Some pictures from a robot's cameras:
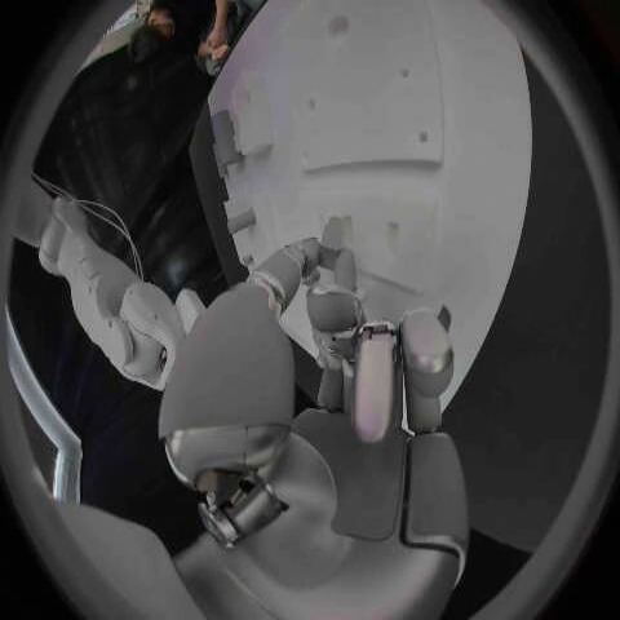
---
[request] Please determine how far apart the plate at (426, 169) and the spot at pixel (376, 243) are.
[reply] 5 cm
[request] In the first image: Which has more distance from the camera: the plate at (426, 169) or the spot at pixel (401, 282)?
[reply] The spot at pixel (401, 282)
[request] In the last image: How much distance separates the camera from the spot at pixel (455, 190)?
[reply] 7 cm
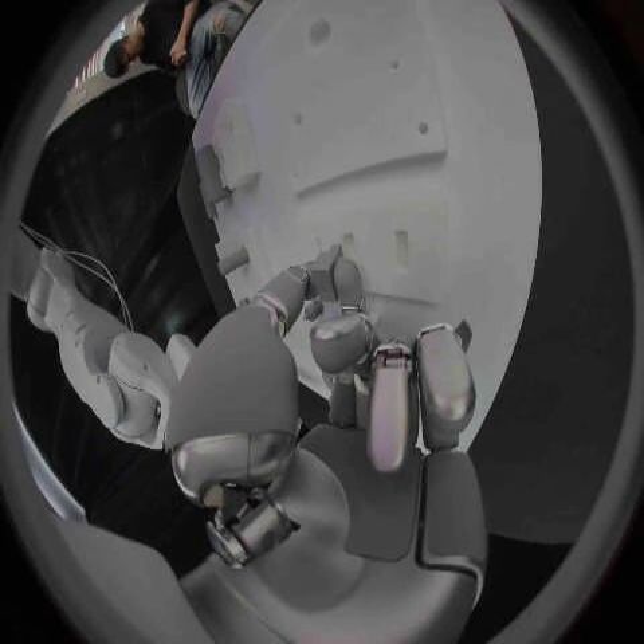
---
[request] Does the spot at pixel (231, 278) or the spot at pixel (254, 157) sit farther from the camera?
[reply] The spot at pixel (231, 278)
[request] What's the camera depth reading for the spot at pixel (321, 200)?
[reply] 13 cm
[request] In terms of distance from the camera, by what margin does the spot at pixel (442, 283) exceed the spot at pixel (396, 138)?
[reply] 2 cm
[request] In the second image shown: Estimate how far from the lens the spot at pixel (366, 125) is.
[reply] 8 cm
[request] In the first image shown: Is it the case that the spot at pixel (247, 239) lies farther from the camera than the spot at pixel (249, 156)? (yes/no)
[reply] Yes
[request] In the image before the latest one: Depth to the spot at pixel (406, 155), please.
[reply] 8 cm
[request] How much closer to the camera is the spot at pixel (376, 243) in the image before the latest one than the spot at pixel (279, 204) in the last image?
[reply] 3 cm
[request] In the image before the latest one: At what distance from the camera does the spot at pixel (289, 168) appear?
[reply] 15 cm
